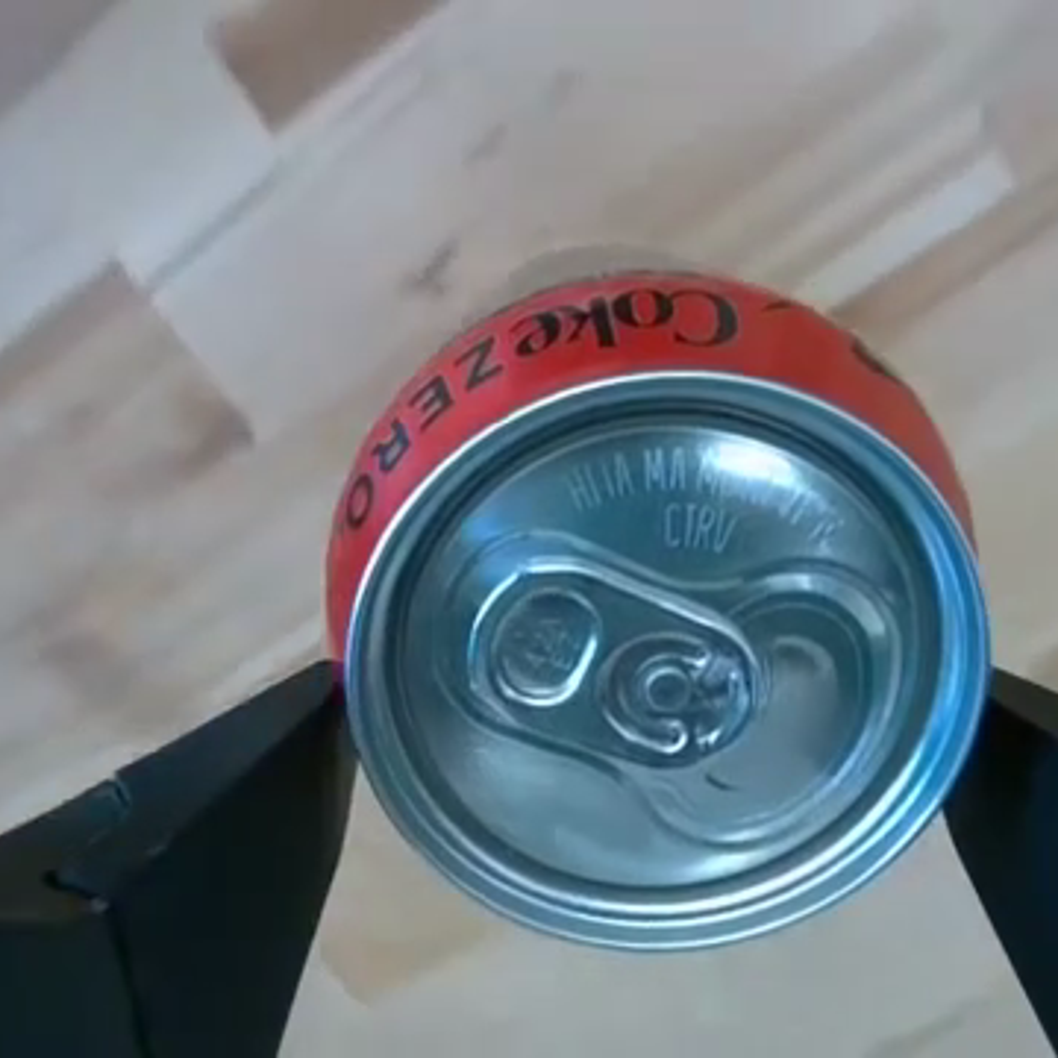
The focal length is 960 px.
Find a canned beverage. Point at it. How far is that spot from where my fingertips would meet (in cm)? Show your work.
Where the fingertips would meet: pixel (650, 704), depth ≈ 11.0 cm
Canned beverage: pixel (656, 612), depth ≈ 8.3 cm
Forward = object depth - fingertip depth = 8.3 - 11.0 = -2.7 cm
Right of the fingertips ≈ -0.2 cm
Down from the fingertips ≈ -1.3 cm
Total distance = sqrt(forward^2 + right^2 + down^2) = sqrt((-2.7)^2 + (-0.2)^2 + (-1.3)^2) = 3.0 cm
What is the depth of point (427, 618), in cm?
8.6
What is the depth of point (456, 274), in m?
0.186
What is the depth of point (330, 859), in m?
0.096
